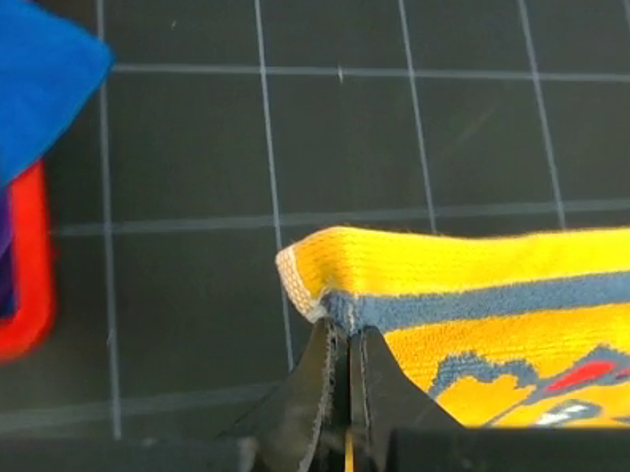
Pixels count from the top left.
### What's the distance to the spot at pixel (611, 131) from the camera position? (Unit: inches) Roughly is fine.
19 inches

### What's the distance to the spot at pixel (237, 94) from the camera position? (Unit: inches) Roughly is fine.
17 inches

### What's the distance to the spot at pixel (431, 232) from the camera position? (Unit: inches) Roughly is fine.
17 inches

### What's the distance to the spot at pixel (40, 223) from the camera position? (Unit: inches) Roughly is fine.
12 inches

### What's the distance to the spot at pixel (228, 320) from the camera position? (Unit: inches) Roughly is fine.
15 inches

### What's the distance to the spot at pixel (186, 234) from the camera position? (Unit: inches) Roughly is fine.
16 inches

